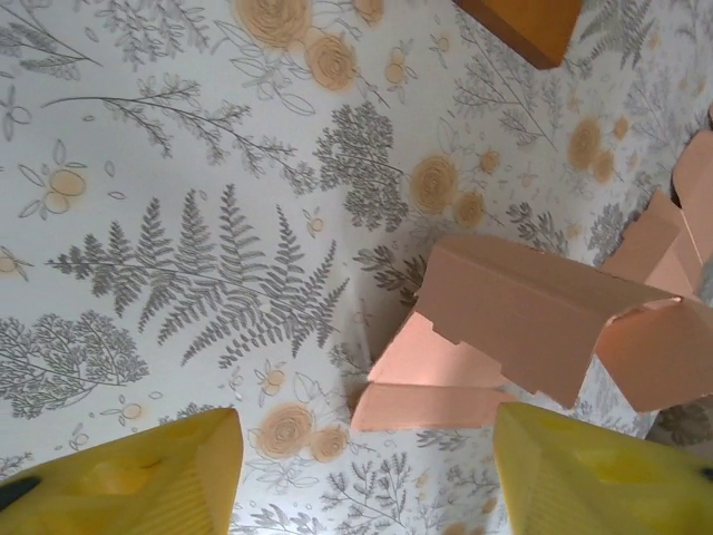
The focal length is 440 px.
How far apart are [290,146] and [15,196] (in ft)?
0.42

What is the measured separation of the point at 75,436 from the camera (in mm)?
220

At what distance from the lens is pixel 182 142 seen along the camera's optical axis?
21.0cm

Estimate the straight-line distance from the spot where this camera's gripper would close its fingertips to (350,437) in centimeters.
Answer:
24.7

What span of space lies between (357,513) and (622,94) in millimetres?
430

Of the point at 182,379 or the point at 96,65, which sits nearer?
the point at 96,65

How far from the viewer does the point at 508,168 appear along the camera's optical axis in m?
0.34

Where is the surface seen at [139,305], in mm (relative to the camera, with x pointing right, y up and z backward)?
(-112, -19, -219)

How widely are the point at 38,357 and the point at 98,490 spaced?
0.17 meters

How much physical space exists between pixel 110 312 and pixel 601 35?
1.340 feet

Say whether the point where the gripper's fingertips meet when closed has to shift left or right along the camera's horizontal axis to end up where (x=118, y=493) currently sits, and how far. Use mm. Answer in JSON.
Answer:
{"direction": "left", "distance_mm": 43}

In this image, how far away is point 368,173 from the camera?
27.0 cm

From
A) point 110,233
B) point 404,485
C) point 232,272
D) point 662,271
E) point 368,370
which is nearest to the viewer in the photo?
point 110,233

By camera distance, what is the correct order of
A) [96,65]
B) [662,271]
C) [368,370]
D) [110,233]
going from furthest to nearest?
1. [662,271]
2. [368,370]
3. [110,233]
4. [96,65]

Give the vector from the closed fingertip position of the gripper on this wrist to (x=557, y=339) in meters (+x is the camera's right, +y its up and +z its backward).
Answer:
(0.078, 0.006, -0.081)

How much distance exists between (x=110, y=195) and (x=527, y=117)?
289mm

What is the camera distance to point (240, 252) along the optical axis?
9.44 inches

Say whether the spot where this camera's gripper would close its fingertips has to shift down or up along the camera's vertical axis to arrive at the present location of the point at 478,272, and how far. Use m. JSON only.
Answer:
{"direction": "up", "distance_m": 0.032}

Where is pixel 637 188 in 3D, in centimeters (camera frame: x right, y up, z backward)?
(28.8, 8.2, -44.6)

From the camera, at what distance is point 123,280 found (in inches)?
8.35

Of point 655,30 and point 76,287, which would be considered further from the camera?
point 655,30

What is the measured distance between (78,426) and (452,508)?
0.35 metres

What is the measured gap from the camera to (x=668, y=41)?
405 mm

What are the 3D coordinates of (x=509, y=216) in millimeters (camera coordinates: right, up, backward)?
(121, 42, -351)

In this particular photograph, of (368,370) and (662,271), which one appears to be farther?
(662,271)

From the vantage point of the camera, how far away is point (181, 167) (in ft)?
0.70

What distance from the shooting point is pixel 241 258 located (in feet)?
0.79
